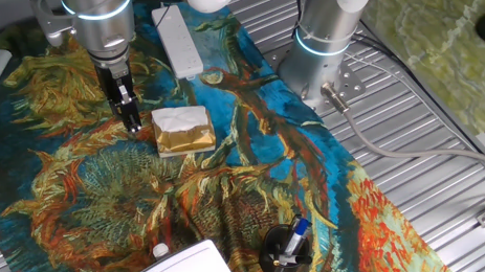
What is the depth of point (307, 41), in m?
1.07
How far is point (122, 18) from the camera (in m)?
0.70
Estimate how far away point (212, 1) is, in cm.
63.9
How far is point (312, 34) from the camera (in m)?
1.04
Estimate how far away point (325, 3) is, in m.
0.97
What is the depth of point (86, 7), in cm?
66.2
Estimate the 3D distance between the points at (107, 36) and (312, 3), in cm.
49.0
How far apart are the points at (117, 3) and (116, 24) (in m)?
0.04
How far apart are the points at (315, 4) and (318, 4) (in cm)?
1.0
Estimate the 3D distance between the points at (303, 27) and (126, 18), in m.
0.49
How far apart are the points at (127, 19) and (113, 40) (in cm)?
3.7
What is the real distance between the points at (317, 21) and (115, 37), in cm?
48.3
